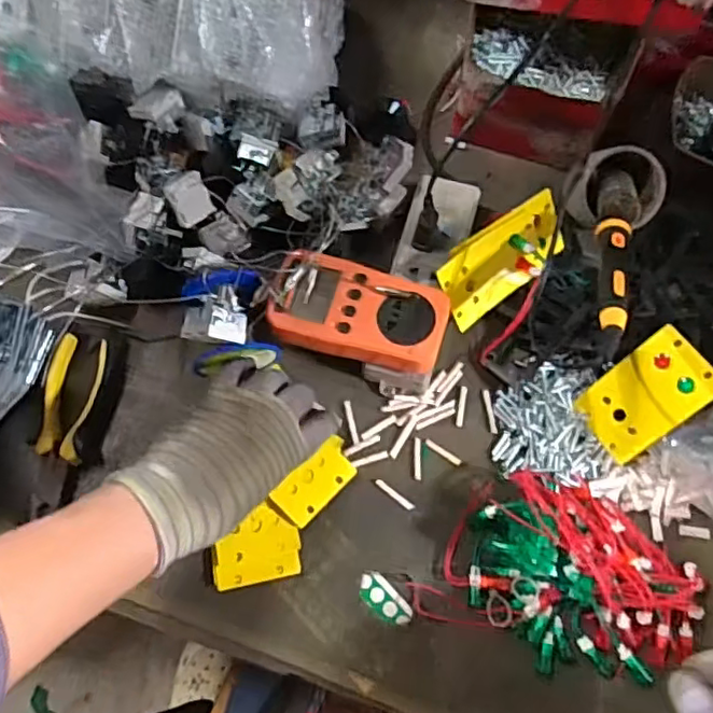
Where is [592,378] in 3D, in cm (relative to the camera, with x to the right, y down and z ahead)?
(18.7, 1.7, 51.2)

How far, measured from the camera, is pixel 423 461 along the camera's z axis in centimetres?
49.9

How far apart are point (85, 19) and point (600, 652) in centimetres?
59.8

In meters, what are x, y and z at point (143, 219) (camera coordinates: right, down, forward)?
(-0.165, -0.106, 0.502)

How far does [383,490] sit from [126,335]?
0.788 feet

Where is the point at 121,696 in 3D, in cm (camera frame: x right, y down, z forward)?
(-40.6, 58.6, 111.8)

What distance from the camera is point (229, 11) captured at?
0.477 m

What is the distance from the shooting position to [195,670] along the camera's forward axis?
42.46 inches

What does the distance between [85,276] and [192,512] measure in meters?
0.223

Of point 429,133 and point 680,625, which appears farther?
point 429,133

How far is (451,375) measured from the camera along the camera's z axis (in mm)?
521

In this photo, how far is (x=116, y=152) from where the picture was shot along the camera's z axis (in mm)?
548

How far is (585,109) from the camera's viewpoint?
56.1cm

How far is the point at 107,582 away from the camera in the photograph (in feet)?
1.074

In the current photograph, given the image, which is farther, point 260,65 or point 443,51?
point 443,51

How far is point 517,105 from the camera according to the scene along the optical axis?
56.7cm

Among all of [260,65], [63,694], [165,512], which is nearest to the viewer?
[165,512]

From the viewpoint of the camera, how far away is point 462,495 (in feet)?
1.601

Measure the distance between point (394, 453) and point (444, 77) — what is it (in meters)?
0.357

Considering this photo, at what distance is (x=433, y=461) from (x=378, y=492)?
1.92 inches

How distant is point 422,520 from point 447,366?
123mm

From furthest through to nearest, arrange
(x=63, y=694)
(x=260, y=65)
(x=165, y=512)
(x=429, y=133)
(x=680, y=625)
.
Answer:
1. (x=63, y=694)
2. (x=429, y=133)
3. (x=260, y=65)
4. (x=680, y=625)
5. (x=165, y=512)

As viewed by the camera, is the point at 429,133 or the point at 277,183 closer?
the point at 277,183
